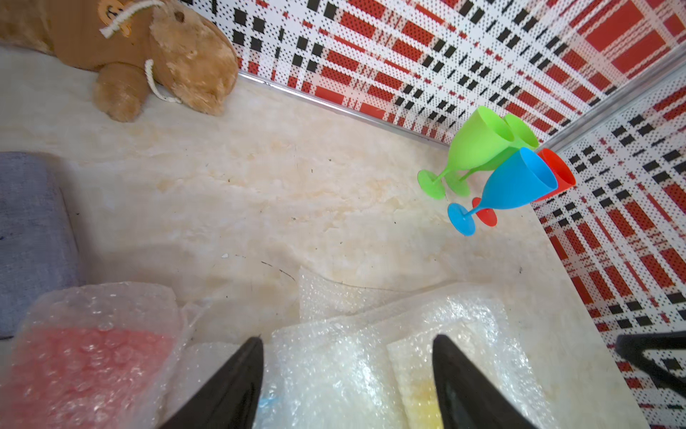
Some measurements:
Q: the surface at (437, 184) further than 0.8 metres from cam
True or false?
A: false
